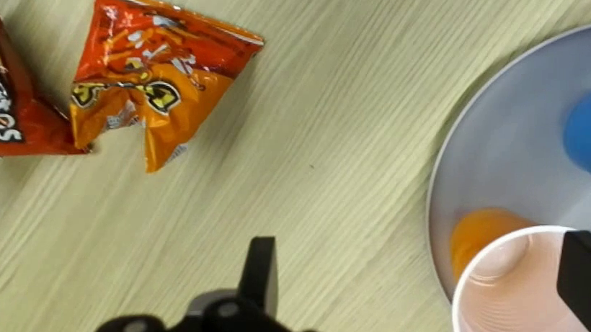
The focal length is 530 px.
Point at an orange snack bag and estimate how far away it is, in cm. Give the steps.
Pixel: (163, 71)
Endpoints: (79, 61), (214, 107)
Span in pixels = √((214 − 79)² + (107 − 61)²) = 143 px
True span ≈ 9.6 cm
Depth = focal length × true span ÷ span in pixels = 530 × 9.6 ÷ 143 = 35.6 cm
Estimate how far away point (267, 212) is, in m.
0.41
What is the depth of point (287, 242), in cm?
41.1
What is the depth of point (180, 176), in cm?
40.8
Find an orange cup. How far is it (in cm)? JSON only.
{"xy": [524, 302], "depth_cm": 37.1}
